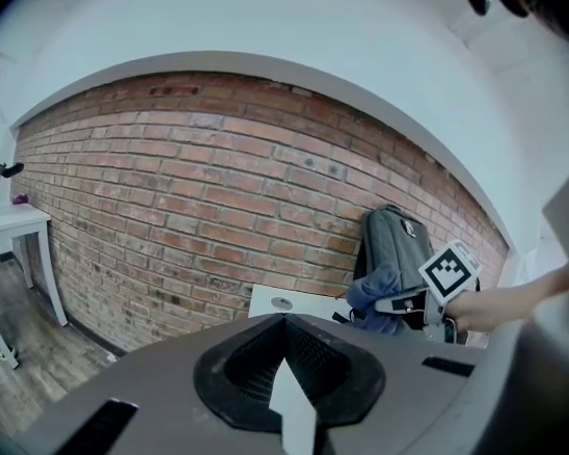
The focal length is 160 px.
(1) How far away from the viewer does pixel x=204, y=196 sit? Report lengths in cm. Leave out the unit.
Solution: 45.5
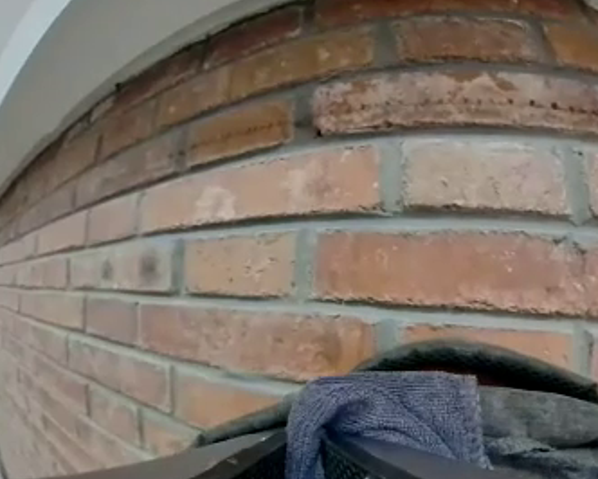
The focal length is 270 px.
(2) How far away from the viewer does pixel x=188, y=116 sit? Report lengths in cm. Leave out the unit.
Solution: 26.3
